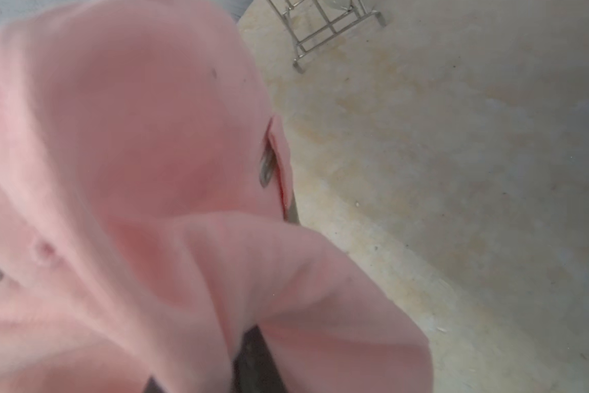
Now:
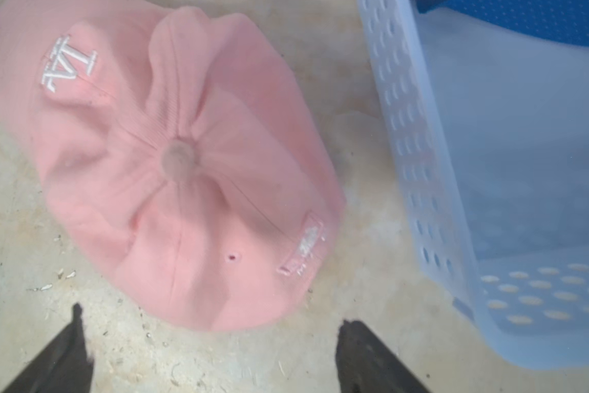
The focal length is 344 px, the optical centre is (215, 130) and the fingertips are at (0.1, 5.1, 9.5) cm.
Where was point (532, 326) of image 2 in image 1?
out of view
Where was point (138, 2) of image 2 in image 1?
[420, 121]
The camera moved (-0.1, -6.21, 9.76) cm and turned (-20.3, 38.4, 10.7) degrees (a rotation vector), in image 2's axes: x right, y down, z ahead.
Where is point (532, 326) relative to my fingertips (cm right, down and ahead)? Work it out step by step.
Match in image 1: out of view, so can't triangulate
Depth by eye: about 14.1 cm
Right of the camera: about 13.1 cm
Down from the camera: about 7.4 cm
From the fingertips = (right, down, depth) - fingertips = (13.1, 7.4, 14.1) - (0.1, 5.1, 9.5) = (13.0, 2.3, 4.6) cm
Would closing now pinch that exact spot? no
